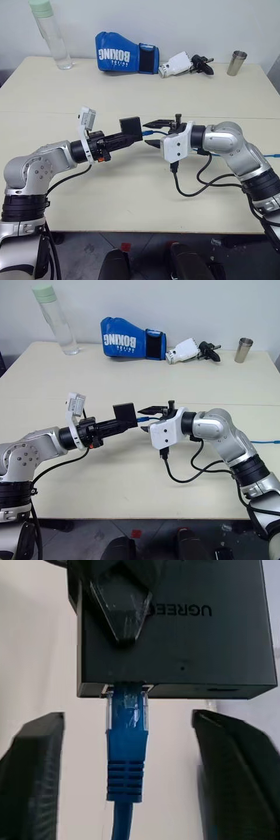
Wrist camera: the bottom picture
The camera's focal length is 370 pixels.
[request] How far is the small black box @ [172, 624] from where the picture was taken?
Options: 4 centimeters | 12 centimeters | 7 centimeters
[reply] 12 centimeters
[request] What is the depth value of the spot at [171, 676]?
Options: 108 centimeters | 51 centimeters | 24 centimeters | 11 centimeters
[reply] 11 centimeters
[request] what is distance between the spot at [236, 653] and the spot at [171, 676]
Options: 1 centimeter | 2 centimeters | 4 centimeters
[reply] 2 centimeters
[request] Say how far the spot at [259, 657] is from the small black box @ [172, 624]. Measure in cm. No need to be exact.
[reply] 3 centimeters
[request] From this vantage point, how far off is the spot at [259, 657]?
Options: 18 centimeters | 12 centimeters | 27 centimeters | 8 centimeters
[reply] 12 centimeters
